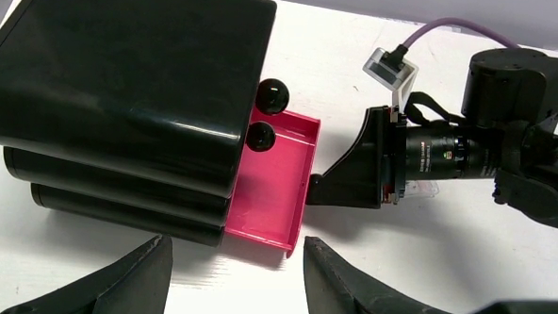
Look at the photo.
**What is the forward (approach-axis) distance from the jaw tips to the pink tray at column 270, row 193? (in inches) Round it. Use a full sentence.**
The approach depth from the fingertips to the pink tray at column 270, row 193 is about 8 inches.

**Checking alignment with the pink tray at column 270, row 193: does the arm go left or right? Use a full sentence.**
To line up with the pink tray at column 270, row 193, the gripper must shift right.

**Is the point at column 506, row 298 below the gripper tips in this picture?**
Yes.

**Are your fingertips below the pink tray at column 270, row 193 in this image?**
Yes.

